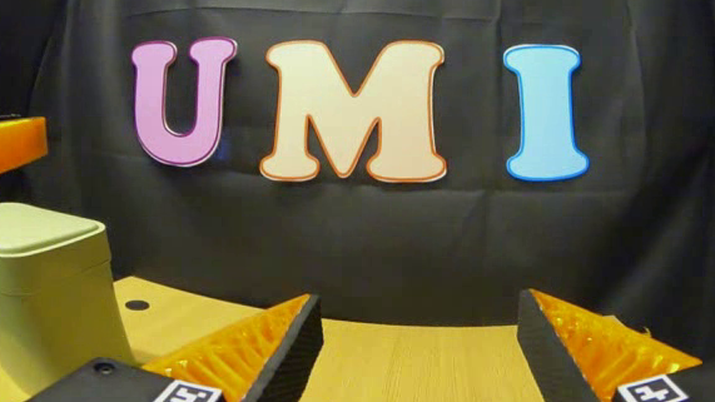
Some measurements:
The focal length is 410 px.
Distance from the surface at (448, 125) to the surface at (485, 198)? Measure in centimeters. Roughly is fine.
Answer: about 18 centimeters
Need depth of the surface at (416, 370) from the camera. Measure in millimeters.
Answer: about 664 millimeters
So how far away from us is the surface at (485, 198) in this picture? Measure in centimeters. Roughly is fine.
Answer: about 77 centimeters
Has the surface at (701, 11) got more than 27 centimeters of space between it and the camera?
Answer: yes
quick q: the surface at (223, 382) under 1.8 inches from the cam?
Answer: no
